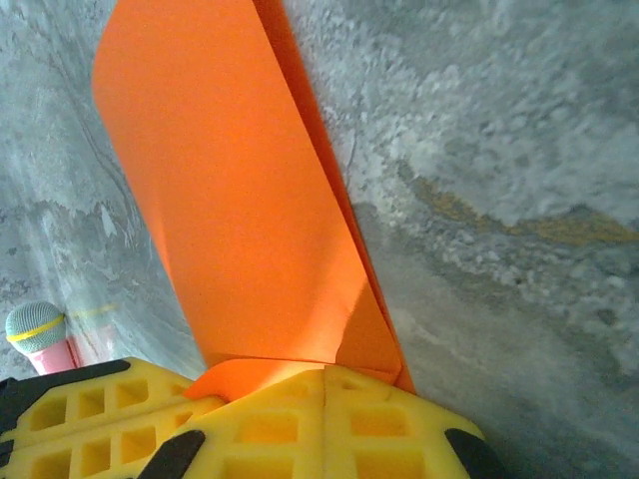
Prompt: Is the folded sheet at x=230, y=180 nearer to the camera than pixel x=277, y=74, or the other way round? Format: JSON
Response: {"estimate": "pixel x=277, y=74"}

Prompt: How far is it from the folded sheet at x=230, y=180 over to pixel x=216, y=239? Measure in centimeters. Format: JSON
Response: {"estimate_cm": 2.3}

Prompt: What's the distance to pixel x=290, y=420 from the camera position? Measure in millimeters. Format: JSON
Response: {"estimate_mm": 71}

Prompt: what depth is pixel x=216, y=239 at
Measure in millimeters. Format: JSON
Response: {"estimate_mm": 120}

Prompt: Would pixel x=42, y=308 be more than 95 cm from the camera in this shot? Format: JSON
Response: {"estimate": false}

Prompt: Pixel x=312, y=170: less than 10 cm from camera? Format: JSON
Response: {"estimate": true}

